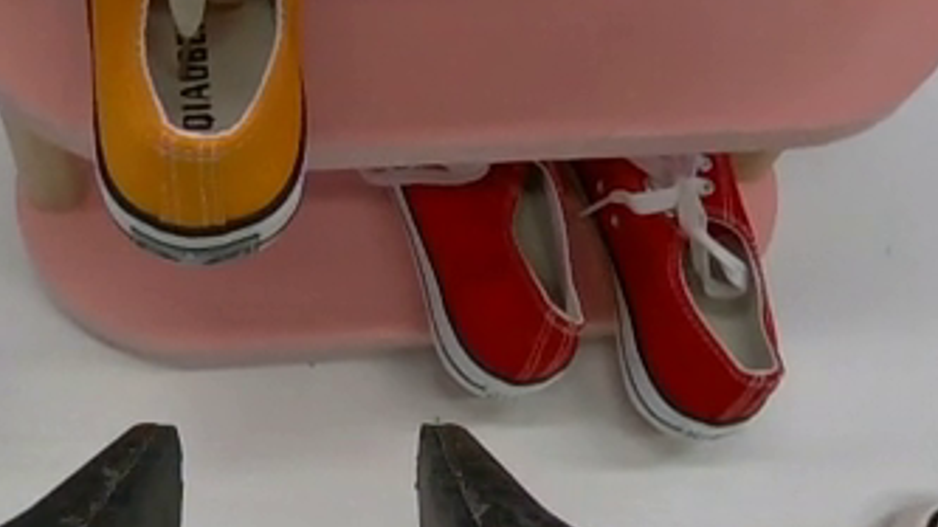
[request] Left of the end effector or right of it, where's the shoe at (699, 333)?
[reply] Right
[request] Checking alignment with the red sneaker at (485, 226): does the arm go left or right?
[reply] Right
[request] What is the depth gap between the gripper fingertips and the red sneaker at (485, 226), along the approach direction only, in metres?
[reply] Approximately 0.270 metres
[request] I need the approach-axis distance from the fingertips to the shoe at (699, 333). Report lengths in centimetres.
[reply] Approximately 21.2 centimetres
